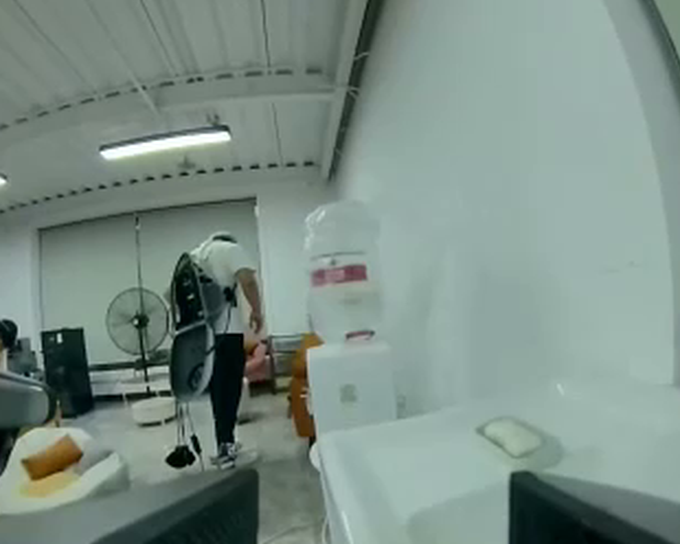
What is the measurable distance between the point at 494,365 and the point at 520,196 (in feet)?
1.577

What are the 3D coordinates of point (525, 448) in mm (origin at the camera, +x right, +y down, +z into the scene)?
(237, 224, 349)

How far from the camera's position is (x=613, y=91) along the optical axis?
43.5 centimetres

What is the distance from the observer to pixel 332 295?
3.612 feet

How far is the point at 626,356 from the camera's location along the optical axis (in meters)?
0.437

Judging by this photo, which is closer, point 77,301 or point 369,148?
point 369,148

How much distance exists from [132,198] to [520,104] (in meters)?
5.036

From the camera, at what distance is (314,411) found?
1004 millimetres

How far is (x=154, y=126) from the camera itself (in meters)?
3.147

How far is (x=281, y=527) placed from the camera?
126.5 cm

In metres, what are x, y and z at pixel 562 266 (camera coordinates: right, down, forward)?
(0.462, -0.021, 0.605)

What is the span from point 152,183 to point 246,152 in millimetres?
1542

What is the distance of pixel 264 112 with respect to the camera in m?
3.230

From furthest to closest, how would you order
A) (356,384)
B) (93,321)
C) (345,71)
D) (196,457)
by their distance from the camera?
1. (93,321)
2. (345,71)
3. (196,457)
4. (356,384)

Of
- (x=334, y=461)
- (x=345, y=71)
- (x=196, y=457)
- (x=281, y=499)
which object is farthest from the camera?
(x=345, y=71)

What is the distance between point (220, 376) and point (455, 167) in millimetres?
1820

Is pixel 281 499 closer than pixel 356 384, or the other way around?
pixel 356 384

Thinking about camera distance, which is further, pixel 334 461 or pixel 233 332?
pixel 233 332

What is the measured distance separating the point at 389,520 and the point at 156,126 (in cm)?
392.3

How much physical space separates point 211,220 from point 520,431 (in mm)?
4691

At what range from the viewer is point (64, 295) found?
4.222 meters

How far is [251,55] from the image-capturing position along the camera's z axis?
2400 millimetres

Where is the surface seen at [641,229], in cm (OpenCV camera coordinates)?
(47.6, -8.2, 41.0)
